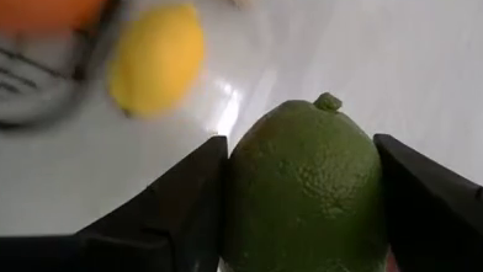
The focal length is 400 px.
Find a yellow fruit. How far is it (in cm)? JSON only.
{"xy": [154, 68], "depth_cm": 21.0}
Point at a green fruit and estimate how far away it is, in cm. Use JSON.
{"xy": [304, 249], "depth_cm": 8.1}
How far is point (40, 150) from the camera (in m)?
0.228
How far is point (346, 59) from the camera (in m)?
0.292
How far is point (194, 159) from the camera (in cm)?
8.9
